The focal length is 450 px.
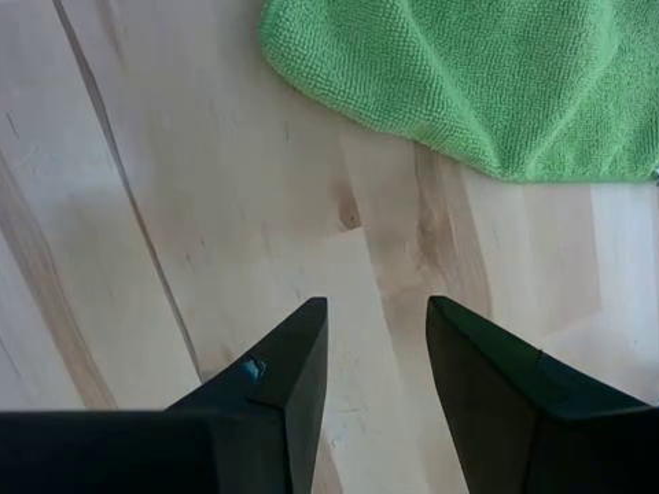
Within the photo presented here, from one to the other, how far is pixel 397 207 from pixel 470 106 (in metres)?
0.054

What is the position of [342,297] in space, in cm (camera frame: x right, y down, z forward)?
(0.6, 2.3, 20.5)

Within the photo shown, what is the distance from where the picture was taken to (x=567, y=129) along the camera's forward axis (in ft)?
0.688

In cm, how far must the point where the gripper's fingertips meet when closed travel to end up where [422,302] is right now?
11.4

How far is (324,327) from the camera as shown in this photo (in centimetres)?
8.9

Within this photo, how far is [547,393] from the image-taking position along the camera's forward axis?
62 millimetres

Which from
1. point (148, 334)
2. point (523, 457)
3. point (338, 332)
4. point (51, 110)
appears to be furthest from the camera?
point (338, 332)

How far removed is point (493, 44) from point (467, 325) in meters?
0.156

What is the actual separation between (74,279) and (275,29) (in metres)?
0.122

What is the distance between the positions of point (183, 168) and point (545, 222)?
0.595ft

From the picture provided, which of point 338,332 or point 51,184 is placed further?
point 338,332

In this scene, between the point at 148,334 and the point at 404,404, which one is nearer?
the point at 148,334

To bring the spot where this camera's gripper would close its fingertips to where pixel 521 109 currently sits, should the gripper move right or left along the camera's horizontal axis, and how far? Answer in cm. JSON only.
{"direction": "right", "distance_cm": 7.4}

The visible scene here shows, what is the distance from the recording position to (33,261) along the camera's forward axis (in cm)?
16.7

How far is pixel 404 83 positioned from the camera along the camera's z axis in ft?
0.599

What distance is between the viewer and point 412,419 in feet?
0.750

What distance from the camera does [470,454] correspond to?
8.2 cm

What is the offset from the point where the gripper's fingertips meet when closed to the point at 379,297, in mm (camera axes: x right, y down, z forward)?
(9, 5, 102)

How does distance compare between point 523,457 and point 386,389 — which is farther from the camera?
point 386,389

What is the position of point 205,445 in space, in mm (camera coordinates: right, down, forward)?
(-9, 15, 34)

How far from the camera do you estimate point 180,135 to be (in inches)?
6.84

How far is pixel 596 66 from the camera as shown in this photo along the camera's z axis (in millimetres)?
197

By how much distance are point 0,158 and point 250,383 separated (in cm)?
14.9

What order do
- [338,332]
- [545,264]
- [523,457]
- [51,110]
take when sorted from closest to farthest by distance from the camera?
[523,457]
[51,110]
[338,332]
[545,264]

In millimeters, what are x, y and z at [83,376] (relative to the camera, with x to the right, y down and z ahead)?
(-97, 51, 179)

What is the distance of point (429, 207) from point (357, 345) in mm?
73

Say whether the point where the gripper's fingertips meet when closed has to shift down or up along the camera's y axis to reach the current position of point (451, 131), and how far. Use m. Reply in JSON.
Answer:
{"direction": "up", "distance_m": 0.069}
